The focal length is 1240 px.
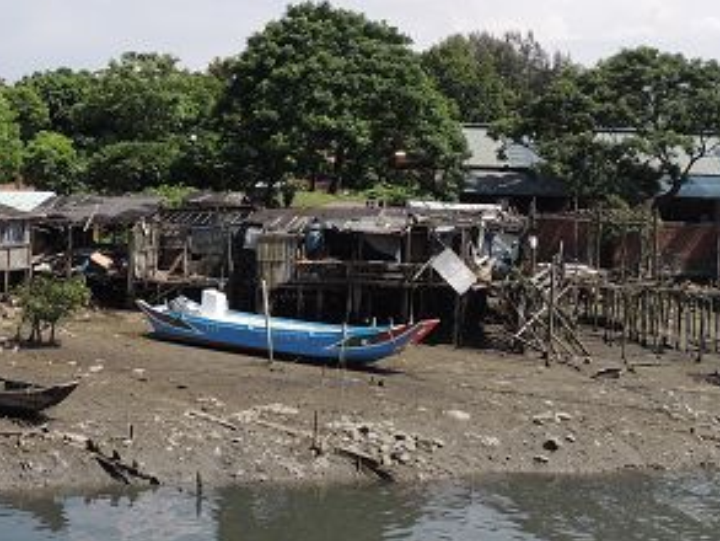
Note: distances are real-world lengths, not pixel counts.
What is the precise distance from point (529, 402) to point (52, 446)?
1256 cm

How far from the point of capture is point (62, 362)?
3201 cm

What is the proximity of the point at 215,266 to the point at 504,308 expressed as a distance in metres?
10.1

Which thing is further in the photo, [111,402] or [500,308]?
[500,308]

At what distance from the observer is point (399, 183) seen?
178 ft

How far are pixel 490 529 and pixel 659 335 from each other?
19.2 metres

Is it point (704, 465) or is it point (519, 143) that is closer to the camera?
point (704, 465)

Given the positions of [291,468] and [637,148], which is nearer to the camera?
[291,468]

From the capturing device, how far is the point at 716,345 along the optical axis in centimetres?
4084

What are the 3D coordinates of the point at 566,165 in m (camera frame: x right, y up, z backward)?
(8.36, 4.28, -51.12)

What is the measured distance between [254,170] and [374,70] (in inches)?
263

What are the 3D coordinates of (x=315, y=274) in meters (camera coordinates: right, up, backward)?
(-1.47, -0.12, -40.79)

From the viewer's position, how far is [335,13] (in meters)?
52.8

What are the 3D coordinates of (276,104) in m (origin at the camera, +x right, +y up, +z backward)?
(-3.48, 6.92, -51.25)

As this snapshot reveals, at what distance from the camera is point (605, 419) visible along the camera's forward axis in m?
31.4

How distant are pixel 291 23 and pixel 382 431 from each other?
27.7 metres

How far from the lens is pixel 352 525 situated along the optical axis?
24.0m

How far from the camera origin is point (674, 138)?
4935 centimetres

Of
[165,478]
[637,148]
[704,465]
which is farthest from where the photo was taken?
[637,148]

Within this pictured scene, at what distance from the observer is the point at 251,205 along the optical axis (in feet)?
149

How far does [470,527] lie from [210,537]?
5147 millimetres

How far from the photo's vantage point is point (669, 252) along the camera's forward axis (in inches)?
2006

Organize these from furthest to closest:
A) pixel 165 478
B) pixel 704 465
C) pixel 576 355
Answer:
pixel 576 355
pixel 704 465
pixel 165 478
